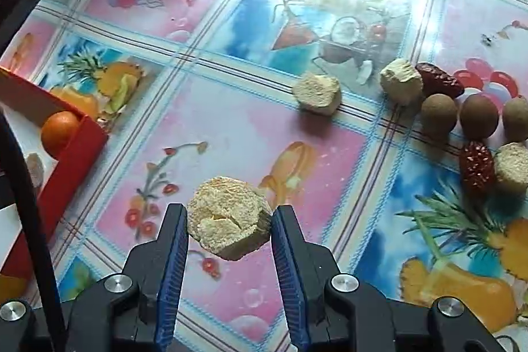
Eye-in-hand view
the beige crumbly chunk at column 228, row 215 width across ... 3.0 cm
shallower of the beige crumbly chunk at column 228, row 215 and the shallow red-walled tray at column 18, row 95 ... The beige crumbly chunk
